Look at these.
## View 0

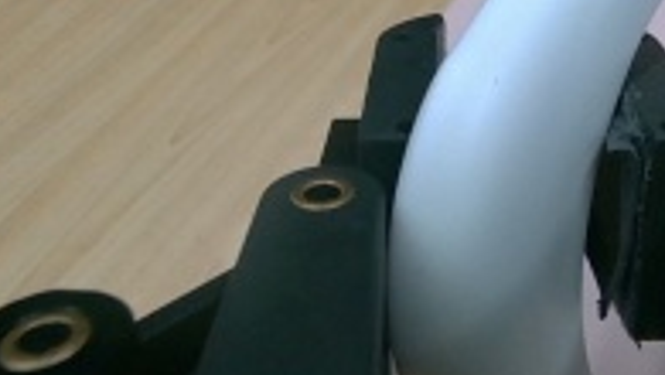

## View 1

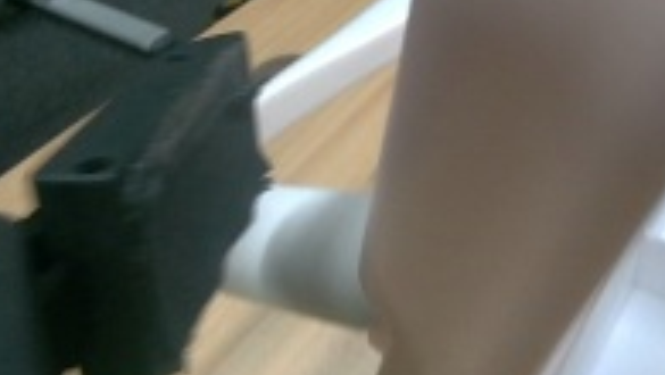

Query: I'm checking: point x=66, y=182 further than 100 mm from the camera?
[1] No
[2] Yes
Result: 1
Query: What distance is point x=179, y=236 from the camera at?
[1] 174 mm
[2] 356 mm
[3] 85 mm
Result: 3
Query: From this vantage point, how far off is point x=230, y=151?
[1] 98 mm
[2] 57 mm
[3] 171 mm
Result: 1
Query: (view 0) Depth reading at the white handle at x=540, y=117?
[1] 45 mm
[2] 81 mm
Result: 2
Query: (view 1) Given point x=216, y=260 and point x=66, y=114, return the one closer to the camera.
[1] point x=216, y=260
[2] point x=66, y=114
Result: 1
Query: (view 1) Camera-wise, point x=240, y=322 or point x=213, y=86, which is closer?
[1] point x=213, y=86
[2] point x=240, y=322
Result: 1
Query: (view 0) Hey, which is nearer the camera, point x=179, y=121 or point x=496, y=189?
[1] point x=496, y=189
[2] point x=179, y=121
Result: 1
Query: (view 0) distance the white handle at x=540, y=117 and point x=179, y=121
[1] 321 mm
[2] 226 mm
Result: 1
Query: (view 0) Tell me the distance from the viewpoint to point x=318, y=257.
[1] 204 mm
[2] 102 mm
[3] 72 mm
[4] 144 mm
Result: 3
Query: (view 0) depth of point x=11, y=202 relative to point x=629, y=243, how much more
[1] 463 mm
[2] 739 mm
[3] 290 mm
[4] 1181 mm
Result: 3
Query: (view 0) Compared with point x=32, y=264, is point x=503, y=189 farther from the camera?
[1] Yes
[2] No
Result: 2
